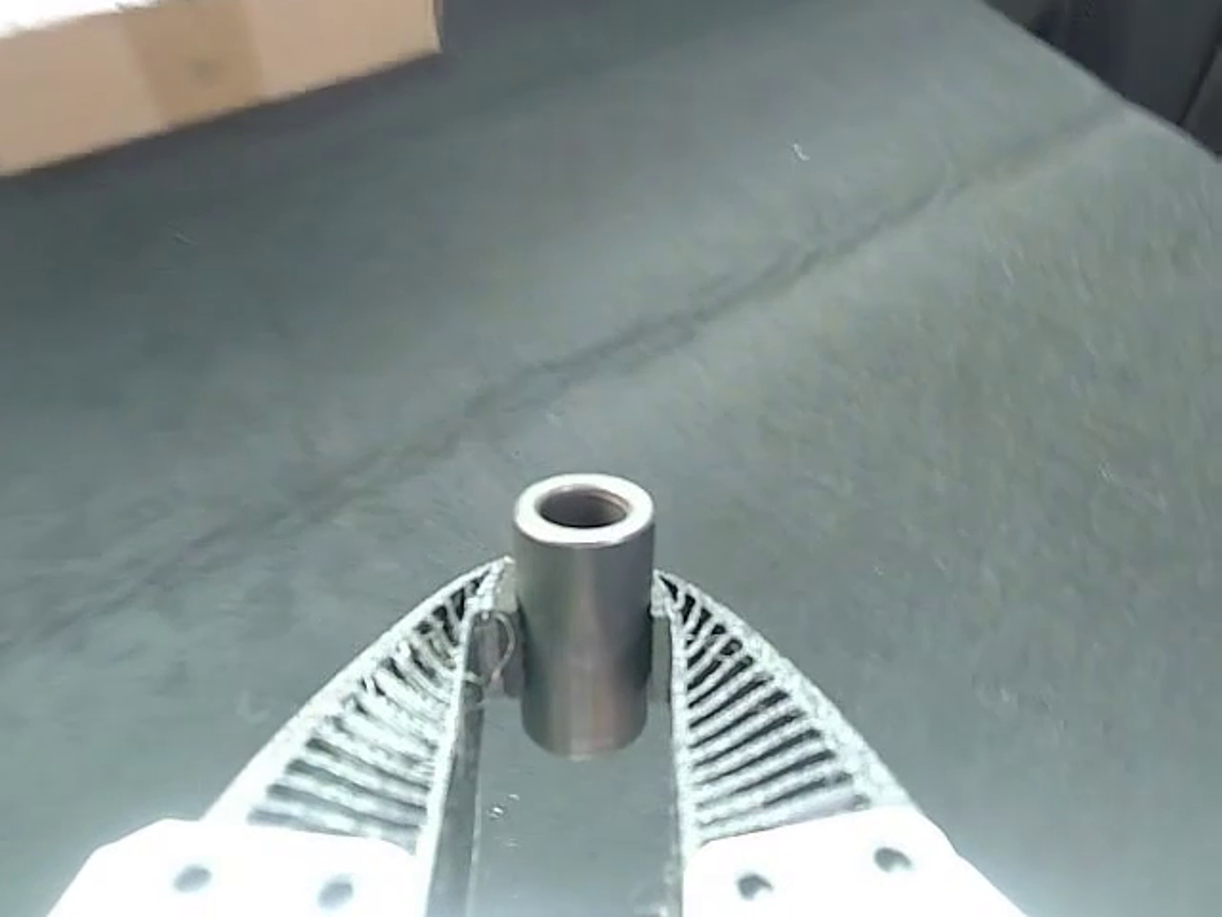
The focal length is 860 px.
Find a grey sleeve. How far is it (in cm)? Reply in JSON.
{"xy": [583, 633], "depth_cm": 11.6}
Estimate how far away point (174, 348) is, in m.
0.302
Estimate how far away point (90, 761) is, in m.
0.229
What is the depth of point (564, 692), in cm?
12.1
